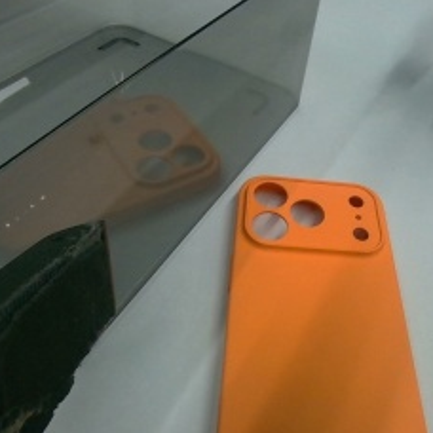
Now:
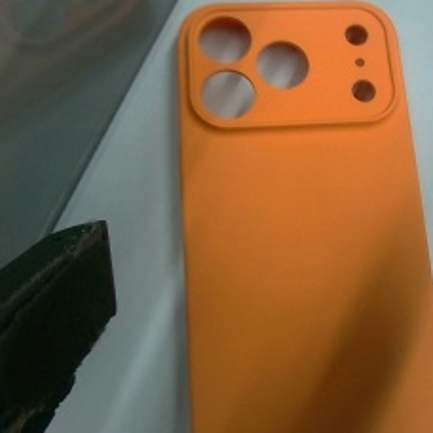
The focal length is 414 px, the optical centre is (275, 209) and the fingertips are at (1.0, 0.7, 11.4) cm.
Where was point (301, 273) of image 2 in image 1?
[314, 346]
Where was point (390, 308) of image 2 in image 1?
[380, 370]
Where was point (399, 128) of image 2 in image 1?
[385, 258]
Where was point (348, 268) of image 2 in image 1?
[349, 346]
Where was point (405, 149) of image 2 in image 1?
[390, 271]
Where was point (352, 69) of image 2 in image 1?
[353, 220]
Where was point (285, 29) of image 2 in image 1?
[310, 193]
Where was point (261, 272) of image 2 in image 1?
[284, 343]
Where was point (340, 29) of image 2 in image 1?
[346, 197]
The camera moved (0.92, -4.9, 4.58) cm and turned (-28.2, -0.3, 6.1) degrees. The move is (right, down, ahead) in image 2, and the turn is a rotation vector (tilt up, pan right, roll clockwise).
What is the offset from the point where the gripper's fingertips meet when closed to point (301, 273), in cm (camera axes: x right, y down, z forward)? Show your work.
In image 1: (314, 346)
Lens distortion: small
With the camera's turn undone = (314, 346) rotated by (28.2, 0.3, -6.1) degrees = (318, 132)
Shift in y = 132 - 273 = -141 px
Pixels from centre = 132 - 209 = -77 px
Depth = (focal length × move down - pixels from centre × move ahead) / shift = (414 × (-4.9) - (-77) × 4.58) / (-141) = (-2028.6 - (-352.66)) / (-141) = -1675.94 / (-141) = 11.9 cm
Right of the camera = (x - centre x) × depth / focal length = (301 - 275) × 11.9 / 414 = 0.7 cm
Down from the camera = (y - centre y) × depth / focal length = (273 - 209) × 11.9 / 414 = 1.8 cm
From the fingertips = (right, down, depth) - fingertips = (0.7, 1.8, 11.9) - (1.0, 0.7, 11.4) = (-0.3, 1.1, 0.5) cm
Between the fingers? maybe
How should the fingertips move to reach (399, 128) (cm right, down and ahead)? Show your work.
In image 1: (385, 258)
Lens distortion: small
With the camera's turn undone = (385, 258) rotated by (28.2, 0.3, -6.1) degrees = (389, 33)
Shift in y = 33 - 128 = -95 px
Pixels from centre = 33 - 209 = -176 px
Depth = (focal length × move down - pixels from centre × move ahead) / shift = (414 × (-4.9) - (-176) × 4.58) / (-95) = (-2028.6 - (-806.08)) / (-95) = -1222.52 / (-95) = 12.9 cm
Right of the camera = (x - centre x) × depth / focal length = (399 - 275) × 12.9 / 414 = 3.9 cm
Down from the camera = (y - centre y) × depth / focal length = (128 - 209) × 12.9 / 414 = -2.5 cm
From the fingertips = (right, down, depth) - fingertips = (3.9, -2.5, 12.9) - (1.0, 0.7, 11.4) = (2.9, -3.2, 1.5) cm
Between the fingers? no
